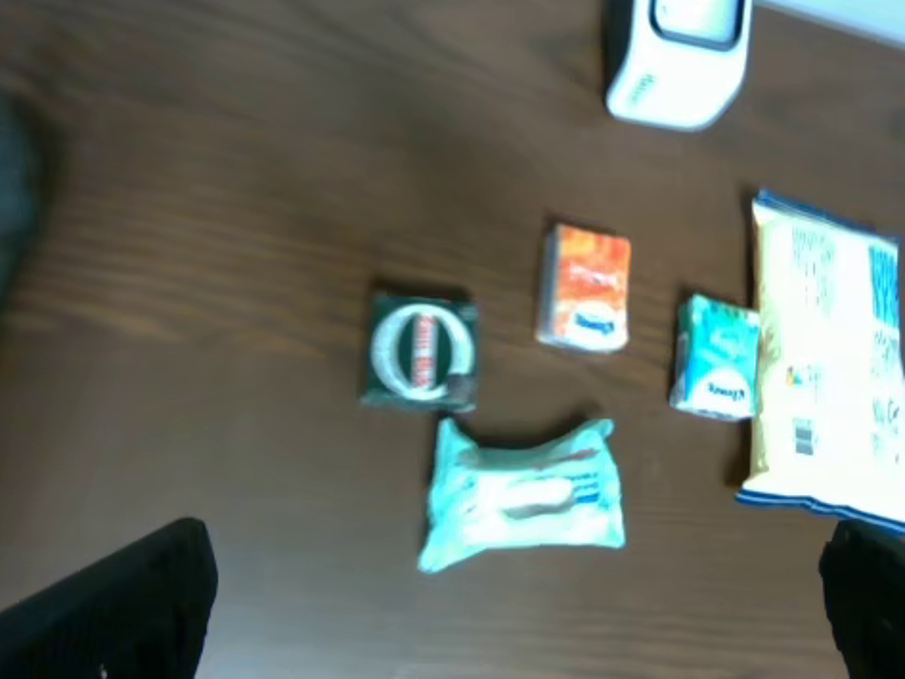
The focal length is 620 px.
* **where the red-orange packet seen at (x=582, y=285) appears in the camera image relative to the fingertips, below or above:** above
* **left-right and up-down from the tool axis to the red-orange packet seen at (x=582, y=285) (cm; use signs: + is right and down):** (4.3, 7.0)
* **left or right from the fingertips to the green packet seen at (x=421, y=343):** left
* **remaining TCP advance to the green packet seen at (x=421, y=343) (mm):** 248
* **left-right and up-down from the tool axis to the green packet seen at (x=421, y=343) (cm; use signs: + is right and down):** (-5.2, 8.9)
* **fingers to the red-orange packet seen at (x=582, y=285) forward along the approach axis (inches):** 11.4
